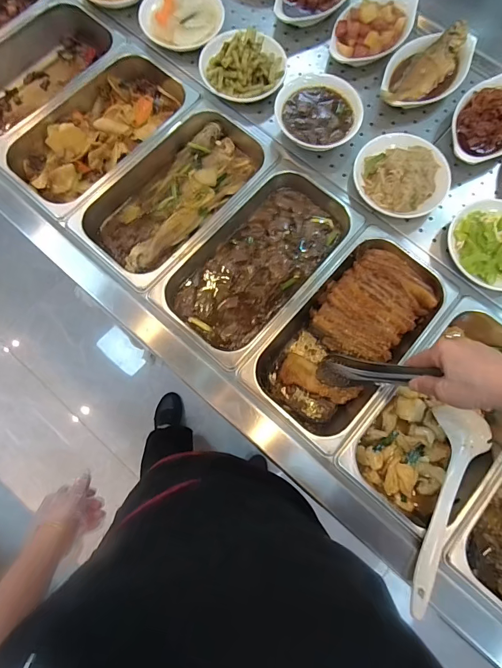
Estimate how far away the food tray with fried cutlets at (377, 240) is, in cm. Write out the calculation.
Opposite edges: (423, 251), (285, 424)
True size ≈ 33.5 cm
Size in the image = √((423 − 285)² + (424 − 251)²) = 221 px
Focal length ≈ 380 px
Distance from the camera = focal length × true size / size in the image = 380 × 33.5 / 221 = 57.6 cm
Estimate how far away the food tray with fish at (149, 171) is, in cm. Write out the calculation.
Opposite edges: (102, 259), (253, 127)
True size ≈ 32.2 cm
Size in the image = √((253 − 102)² + (259 − 127)²) = 201 px
Distance from the camera = focal length × true size / size in the image = 380 × 32.2 / 201 = 60.9 cm
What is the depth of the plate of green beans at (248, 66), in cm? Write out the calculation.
Opposite edges: (198, 66), (287, 66)
True size ≈ 14.6 cm
Size in the image = 287 − 198 = 89 px
Distance from the camera = focal length × true size / size in the image = 380 × 14.6 / 89 = 62.3 cm
